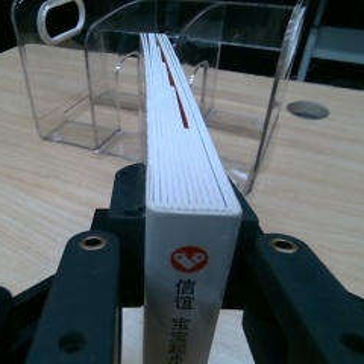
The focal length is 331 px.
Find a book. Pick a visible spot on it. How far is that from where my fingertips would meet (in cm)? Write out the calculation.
Where the fingertips would meet: pixel (167, 200), depth ≈ 11.2 cm
Book: pixel (184, 152), depth ≈ 8.4 cm
Forward = object depth − fingertip depth = 8.4 − 11.2 = -2.8 cm
Right of the fingertips ≈ 0.2 cm
Down from the fingertips ≈ -1.4 cm
Total distance = √(forward² + right² + down²) = √((-2.8)² + 0.2² + (-1.4)²) = 3.1 cm
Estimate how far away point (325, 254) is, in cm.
24.1
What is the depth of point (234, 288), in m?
0.082
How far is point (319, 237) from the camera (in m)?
0.254
